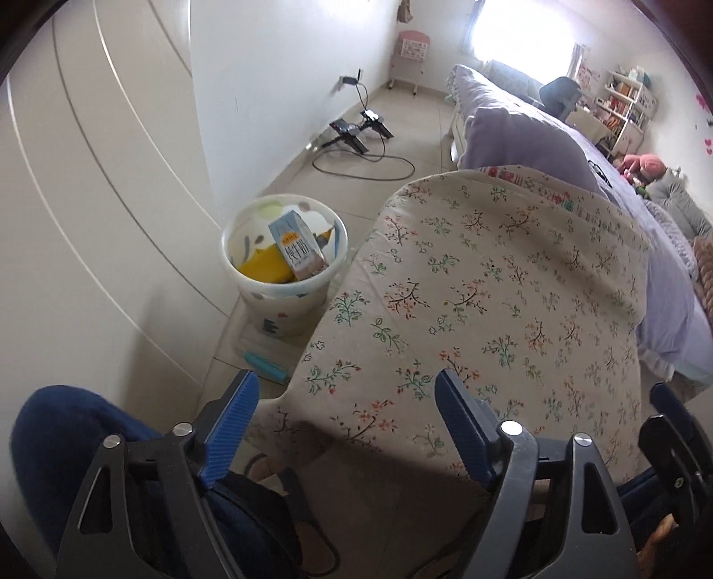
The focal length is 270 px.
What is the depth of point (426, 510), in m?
0.410
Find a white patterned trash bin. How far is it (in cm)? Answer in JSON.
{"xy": [284, 293], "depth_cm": 36.0}
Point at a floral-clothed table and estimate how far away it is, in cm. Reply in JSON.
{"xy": [481, 302], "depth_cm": 34.1}
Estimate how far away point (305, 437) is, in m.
0.272
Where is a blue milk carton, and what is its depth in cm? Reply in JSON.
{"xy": [300, 246], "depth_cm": 40.6}
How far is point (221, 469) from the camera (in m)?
0.069
